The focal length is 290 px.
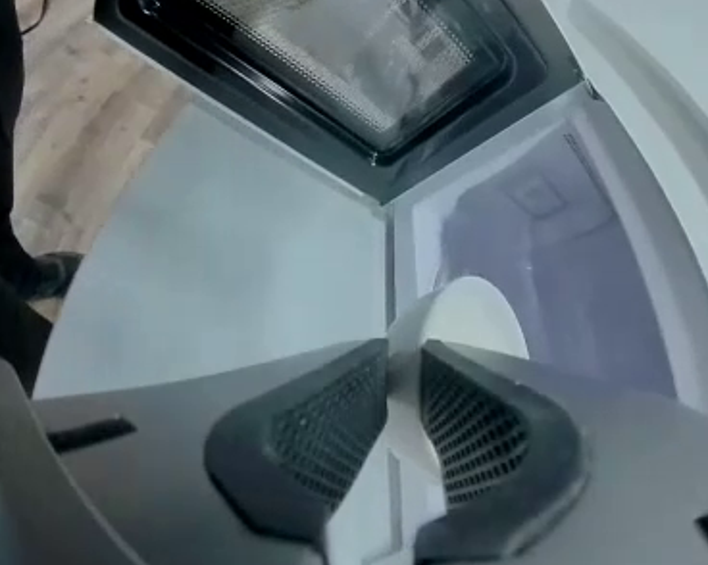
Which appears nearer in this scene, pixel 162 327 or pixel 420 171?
pixel 162 327

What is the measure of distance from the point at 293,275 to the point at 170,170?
0.417 feet

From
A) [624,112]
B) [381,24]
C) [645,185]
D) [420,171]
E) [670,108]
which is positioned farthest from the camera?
[624,112]

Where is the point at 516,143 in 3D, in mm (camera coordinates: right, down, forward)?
(135, -113, 197)

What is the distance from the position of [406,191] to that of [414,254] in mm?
68

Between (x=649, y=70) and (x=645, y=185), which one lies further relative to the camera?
(x=649, y=70)

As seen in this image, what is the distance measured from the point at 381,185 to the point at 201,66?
201 millimetres

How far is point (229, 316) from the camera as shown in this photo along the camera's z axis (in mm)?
211

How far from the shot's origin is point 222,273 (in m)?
0.213

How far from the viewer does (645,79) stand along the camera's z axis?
0.708 m

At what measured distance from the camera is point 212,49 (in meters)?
0.174

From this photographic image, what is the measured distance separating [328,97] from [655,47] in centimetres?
162.8

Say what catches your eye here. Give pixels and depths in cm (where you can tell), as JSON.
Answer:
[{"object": "plate", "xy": [462, 318]}, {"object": "door", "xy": [318, 6], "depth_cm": 14.1}]

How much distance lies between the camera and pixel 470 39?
0.141m

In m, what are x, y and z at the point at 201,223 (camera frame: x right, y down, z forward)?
(-0.115, -0.039, 0.209)

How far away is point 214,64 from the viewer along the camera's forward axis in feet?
0.607

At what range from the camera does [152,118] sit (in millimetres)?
192

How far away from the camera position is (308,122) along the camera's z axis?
228mm
